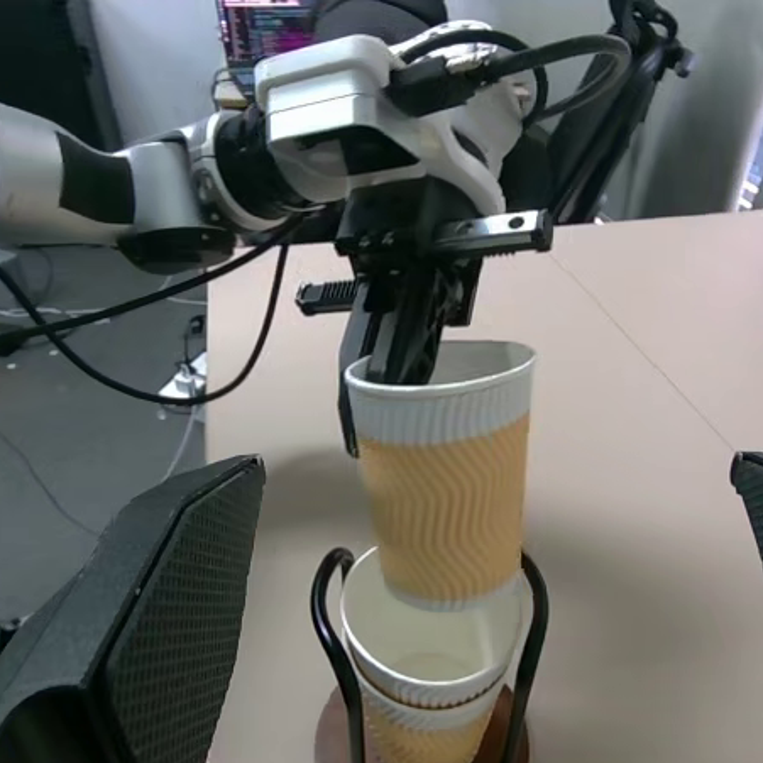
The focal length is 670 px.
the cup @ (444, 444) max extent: 10 centimeters.
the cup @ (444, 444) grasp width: 6 centimeters.
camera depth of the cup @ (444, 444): 21 centimeters.
